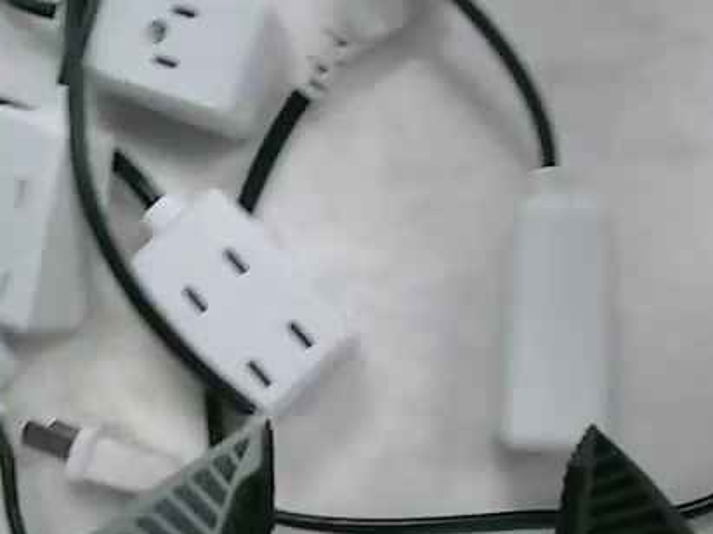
Can you estimate how far the surface at <143, 75> is from the surface at <221, 125>? In inches, please. Answer in JSON. Answer: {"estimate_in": 0.8}
What distance separates the surface at <221, 125> from the camera? In inches, please. Answer in JSON. Answer: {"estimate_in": 7.0}
What distance separates the loose plug at <85, 453> from the camera? In inches, please. Answer in JSON. Answer: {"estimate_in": 7.0}
Is the surface at <594, 307> nearer than 3 inches to the camera or not? Answer in JSON. Answer: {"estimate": false}
How far off is the surface at <701, 297> from whoever took this picture? In inches, please. Answer in JSON. Answer: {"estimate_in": 6.4}
Looking at this photo, what's the depth of the surface at <299, 366>? In inches, please. Answer in JSON. Answer: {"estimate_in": 6.7}
For the log: distance between the loose plug at <85, 453> and the surface at <701, 297>? In inches, please. Answer in JSON. Answer: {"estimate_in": 5.4}
